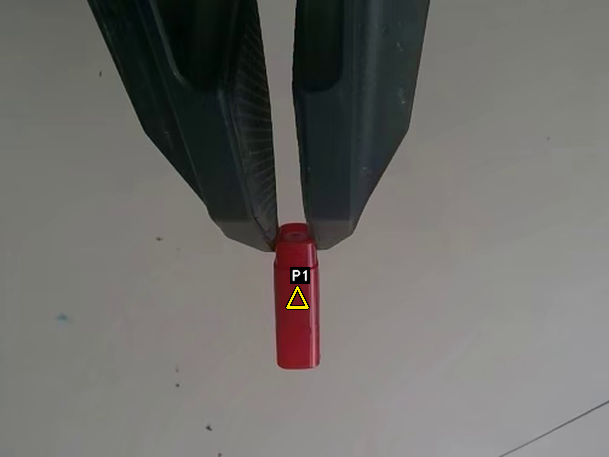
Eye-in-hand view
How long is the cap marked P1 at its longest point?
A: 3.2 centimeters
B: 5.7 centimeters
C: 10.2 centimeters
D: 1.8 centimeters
A
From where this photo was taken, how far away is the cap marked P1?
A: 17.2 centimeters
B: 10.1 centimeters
B
